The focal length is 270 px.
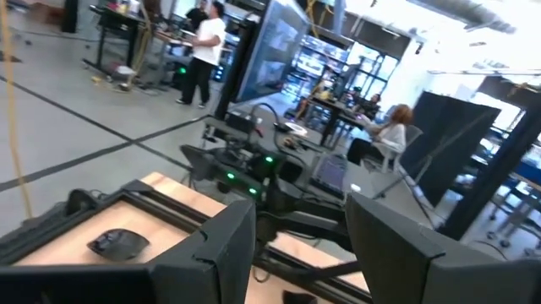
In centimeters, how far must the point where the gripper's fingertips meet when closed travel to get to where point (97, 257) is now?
57.7

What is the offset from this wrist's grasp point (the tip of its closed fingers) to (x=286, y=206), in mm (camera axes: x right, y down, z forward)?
(20, 88, 460)

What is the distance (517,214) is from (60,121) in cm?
524.9

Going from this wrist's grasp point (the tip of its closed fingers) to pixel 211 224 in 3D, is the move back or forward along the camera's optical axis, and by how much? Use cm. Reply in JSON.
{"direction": "back", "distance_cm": 3.1}

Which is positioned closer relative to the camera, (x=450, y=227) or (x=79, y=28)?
(x=450, y=227)

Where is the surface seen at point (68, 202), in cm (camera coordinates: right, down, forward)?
(-47.5, 11.0, 62.9)

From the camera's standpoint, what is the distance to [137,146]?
265.1cm

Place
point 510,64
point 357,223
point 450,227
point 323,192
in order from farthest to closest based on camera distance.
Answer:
point 510,64 > point 323,192 > point 450,227 > point 357,223

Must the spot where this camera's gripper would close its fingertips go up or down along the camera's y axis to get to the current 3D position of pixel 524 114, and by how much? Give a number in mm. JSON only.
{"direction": "up", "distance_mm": 90}

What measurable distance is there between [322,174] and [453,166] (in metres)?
3.315

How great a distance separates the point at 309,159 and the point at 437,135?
373.0cm

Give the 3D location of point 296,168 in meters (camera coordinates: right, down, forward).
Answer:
(0.089, 0.052, 1.035)

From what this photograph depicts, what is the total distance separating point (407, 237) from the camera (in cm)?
6.7

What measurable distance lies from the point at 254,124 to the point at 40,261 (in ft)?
2.590

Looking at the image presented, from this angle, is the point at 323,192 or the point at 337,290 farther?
the point at 323,192

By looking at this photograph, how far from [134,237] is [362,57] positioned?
511.4 cm

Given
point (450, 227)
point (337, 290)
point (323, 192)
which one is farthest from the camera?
point (323, 192)

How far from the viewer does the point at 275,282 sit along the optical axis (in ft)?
2.119

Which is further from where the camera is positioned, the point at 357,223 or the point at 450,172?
the point at 450,172

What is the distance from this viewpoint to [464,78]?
14.937ft

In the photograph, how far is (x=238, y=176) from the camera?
579 millimetres

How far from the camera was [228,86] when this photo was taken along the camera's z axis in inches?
41.02

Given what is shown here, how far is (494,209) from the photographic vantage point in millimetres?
3675

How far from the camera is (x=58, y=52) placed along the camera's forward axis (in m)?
4.144

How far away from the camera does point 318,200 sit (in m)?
0.591

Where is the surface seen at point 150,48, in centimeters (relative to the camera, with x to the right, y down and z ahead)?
(-190.8, -165.6, 423.2)

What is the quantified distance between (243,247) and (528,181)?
4.395 metres
